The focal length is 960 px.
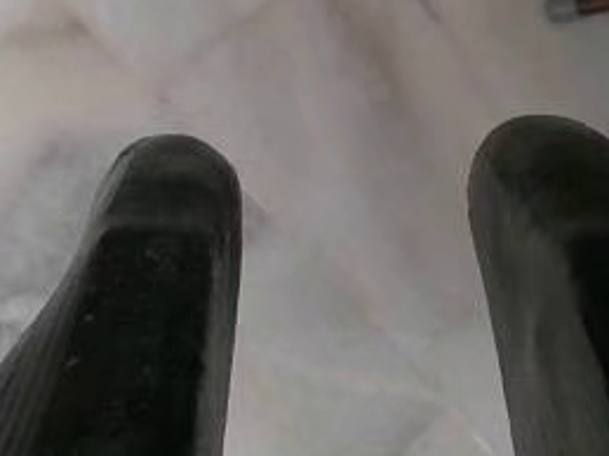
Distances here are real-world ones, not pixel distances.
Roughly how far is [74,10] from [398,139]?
0.27 m

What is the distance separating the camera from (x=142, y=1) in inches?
28.69

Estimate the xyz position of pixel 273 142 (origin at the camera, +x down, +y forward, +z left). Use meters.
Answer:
(-0.064, 0.713, 0.022)

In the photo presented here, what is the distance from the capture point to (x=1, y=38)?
72.6cm

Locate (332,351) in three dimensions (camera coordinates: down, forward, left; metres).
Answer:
(0.087, 0.692, -0.020)

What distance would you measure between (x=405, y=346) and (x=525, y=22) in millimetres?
267

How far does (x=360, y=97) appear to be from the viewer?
0.72 metres

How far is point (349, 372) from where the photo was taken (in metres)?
0.69

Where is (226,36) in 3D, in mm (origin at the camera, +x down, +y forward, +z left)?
(-146, 725, 59)

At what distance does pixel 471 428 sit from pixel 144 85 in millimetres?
344

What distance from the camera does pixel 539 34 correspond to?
0.73m

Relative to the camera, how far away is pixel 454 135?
715 mm

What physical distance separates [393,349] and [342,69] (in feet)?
0.69

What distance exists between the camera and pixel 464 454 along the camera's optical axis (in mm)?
681

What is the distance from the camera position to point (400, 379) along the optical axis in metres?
0.69

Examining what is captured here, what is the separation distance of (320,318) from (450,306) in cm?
9.3

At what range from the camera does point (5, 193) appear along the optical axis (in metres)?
0.71
